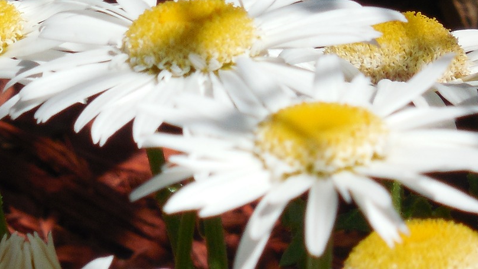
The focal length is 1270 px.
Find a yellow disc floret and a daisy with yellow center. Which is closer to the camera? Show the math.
Yellow disc floret: pixel (406, 50), depth ≈ 25.1 cm
Daisy with yellow center: pixel (176, 50), depth ≈ 21.8 cm
Compare the depths: 21.8 < 25.1
Closer to the camera: daisy with yellow center
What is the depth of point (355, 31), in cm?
21.1
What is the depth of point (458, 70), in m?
0.25
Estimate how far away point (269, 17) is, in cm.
22.3
